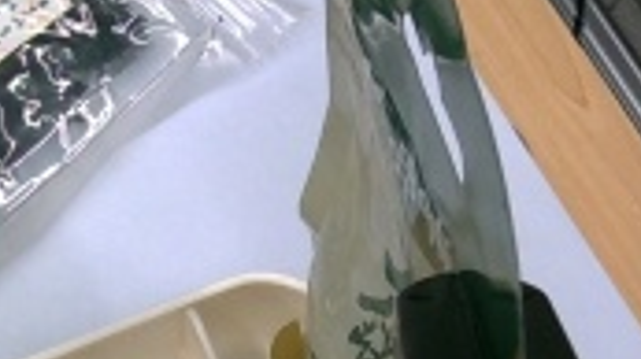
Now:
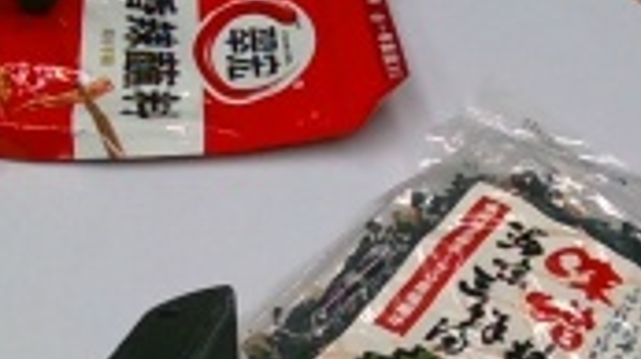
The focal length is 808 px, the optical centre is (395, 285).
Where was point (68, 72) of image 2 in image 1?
out of view
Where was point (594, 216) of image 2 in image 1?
out of view
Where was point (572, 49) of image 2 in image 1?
out of view
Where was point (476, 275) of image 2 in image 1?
out of view
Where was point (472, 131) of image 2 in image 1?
out of view
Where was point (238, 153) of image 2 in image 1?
out of view
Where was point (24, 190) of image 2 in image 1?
out of view
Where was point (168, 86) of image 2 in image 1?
out of view
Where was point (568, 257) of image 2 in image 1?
out of view
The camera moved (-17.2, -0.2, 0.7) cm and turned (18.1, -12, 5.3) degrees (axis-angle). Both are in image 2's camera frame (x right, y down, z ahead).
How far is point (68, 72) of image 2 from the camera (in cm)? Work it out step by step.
Match in image 1: out of view, so can't triangulate
Depth by eye ~ 38.5 cm
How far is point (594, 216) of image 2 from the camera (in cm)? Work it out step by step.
Match in image 1: out of view, so can't triangulate
Depth by eye ~ 33.7 cm
